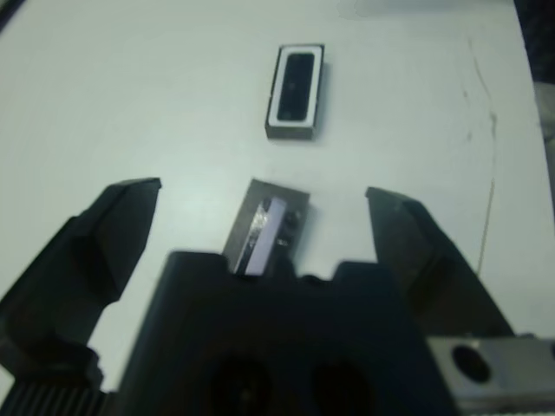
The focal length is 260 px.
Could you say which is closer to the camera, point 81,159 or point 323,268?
point 323,268

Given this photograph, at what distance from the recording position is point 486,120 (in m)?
0.226

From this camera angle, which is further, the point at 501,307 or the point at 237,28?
the point at 237,28

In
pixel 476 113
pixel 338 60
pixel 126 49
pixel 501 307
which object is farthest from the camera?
pixel 126 49

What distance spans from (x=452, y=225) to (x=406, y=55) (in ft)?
0.607

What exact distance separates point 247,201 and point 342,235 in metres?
0.086

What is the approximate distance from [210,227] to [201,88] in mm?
175

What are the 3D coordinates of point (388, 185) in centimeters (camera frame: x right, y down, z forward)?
(11.0, -2.1, 22.4)

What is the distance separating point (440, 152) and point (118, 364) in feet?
1.089

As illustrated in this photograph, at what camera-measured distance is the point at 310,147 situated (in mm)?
252

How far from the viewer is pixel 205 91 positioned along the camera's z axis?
0.994 ft

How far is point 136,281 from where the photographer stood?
0.237 m

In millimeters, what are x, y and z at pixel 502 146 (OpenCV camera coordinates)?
(206, -53, 215)

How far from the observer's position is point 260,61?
0.303 metres

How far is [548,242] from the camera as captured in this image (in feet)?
0.608

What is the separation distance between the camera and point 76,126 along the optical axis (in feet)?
1.050

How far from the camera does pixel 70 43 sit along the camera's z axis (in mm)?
385
